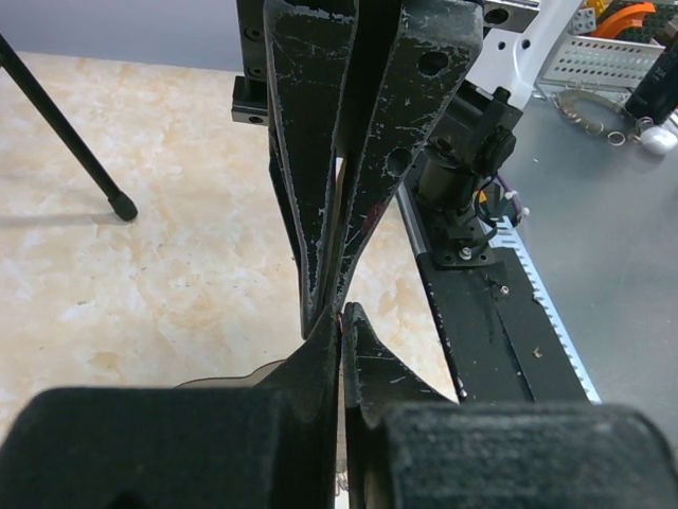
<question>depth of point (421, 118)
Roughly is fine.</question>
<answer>Roughly 12 cm.</answer>
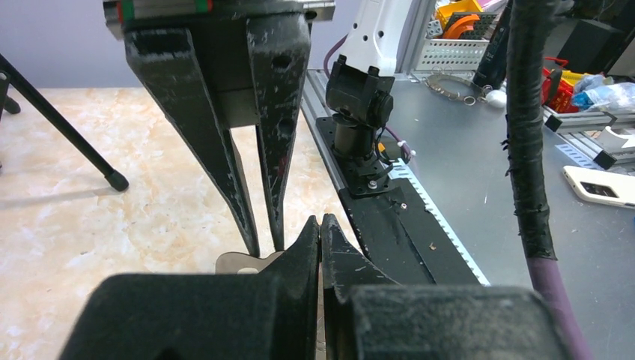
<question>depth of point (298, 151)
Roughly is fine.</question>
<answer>Roughly 52 cm.</answer>
